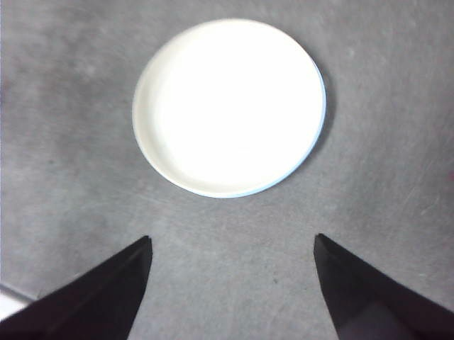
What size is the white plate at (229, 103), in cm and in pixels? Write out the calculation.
Physical size ≈ 20.3 cm
Edge pixels: (162, 174), (295, 41)
Apparent size = √((295 − 162)² + (174 − 41)²) = 188 px
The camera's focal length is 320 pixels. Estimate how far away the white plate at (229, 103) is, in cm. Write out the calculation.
Distance from the camera = focal length × physical size ÷ apparent size = 320 × 20.3 ÷ 188 = 34.6 cm
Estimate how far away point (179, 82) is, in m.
0.385
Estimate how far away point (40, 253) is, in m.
0.377
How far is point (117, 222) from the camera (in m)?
0.365
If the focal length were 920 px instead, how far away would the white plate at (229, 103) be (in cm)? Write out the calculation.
Distance from the camera = focal length × physical size ÷ apparent size = 920 × 20.3 ÷ 188 = 99.3 cm
